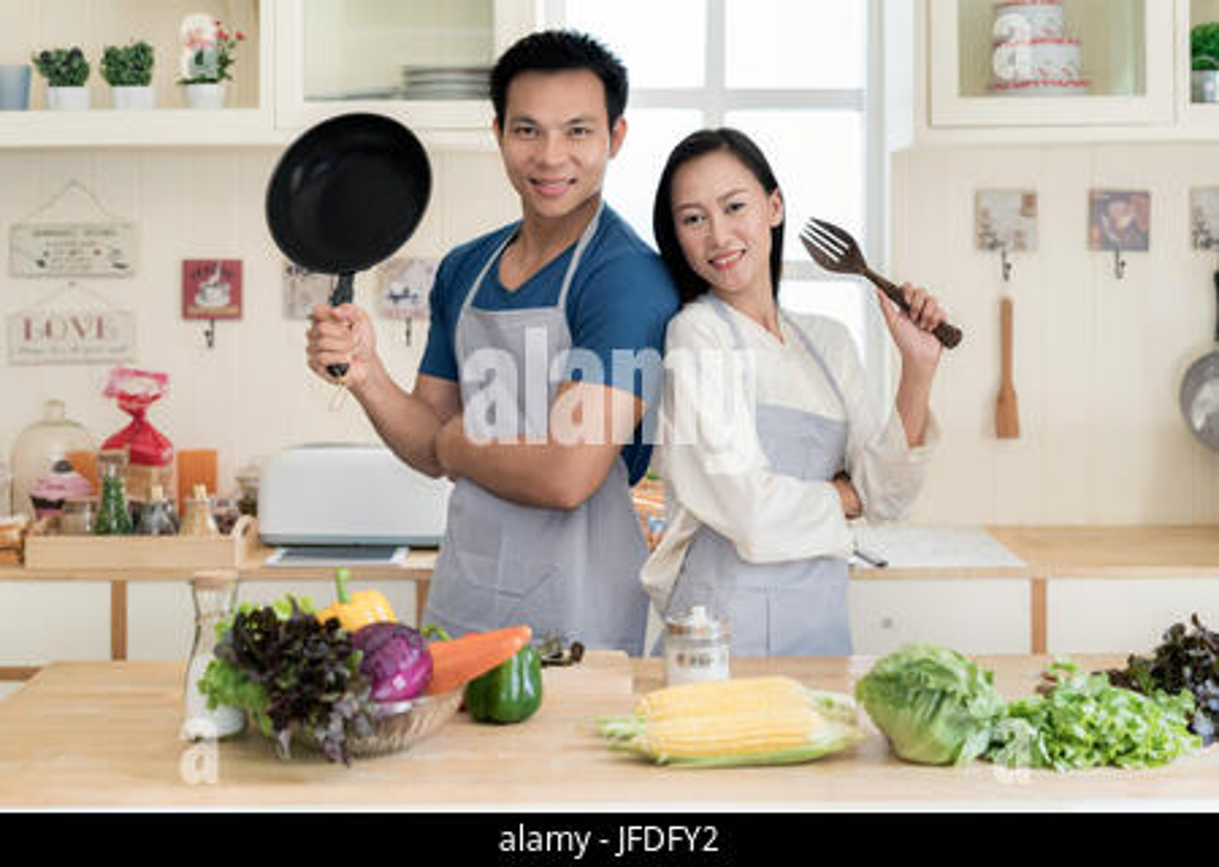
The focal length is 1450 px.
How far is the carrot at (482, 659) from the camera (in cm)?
144.8
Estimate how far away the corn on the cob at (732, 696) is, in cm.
143.6
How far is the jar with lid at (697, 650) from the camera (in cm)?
160.8
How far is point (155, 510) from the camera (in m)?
2.883
